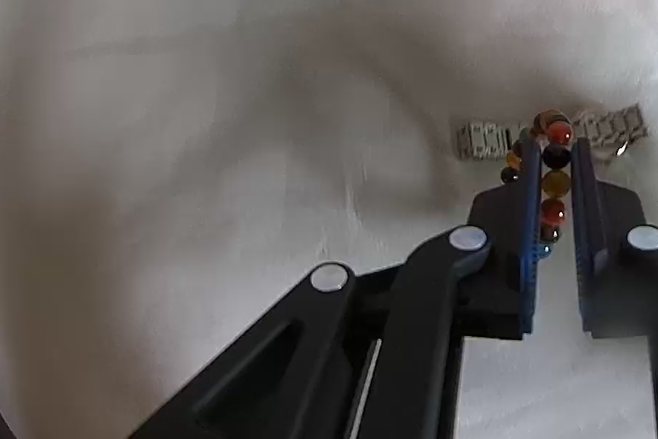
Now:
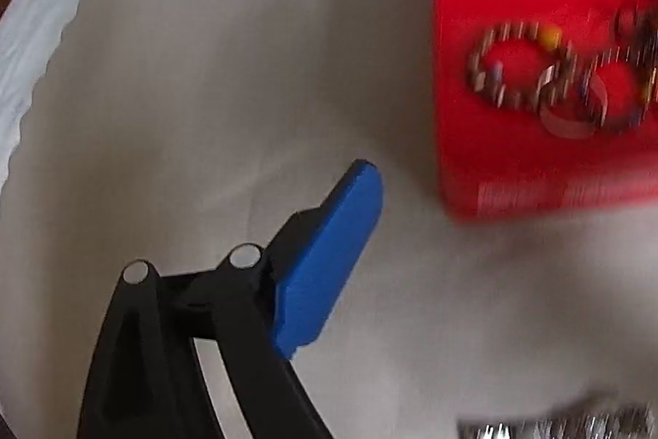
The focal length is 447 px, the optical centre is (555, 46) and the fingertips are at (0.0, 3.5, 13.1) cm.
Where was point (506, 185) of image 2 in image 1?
out of view
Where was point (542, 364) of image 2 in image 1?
[535, 66]
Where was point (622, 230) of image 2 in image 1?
out of view
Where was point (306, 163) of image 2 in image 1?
out of view
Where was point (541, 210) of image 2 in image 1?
out of view
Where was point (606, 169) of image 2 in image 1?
out of view
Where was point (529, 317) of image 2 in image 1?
[520, 24]
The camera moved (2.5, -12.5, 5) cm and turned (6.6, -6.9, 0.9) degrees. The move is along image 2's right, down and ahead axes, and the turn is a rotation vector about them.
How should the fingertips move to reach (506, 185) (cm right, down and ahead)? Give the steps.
Match in image 1: out of view, so can't triangulate
Depth by eye ≈ 19.4 cm
Right of the camera ≈ -2.2 cm
Down from the camera ≈ 6.3 cm
From the fingertips = (right, down, depth) - fingertips = (-2.2, 6.3, 19.4) - (0.0, 3.5, 13.1) = (-2.2, 2.8, 6.3) cm
If I closed now, would that point be between the fingertips? no
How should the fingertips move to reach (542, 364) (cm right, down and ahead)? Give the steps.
Match in image 1: (535, 66)
Lens distortion: too large to triangulate
Depth by eye ≈ 18.5 cm
Right of the camera ≈ -0.6 cm
Down from the camera ≈ 16.1 cm
From the fingertips = (right, down, depth) - fingertips = (-0.6, 16.1, 18.5) - (0.0, 3.5, 13.1) = (-0.6, 12.6, 5.4) cm
If I closed now, would that point be between the fingertips? no
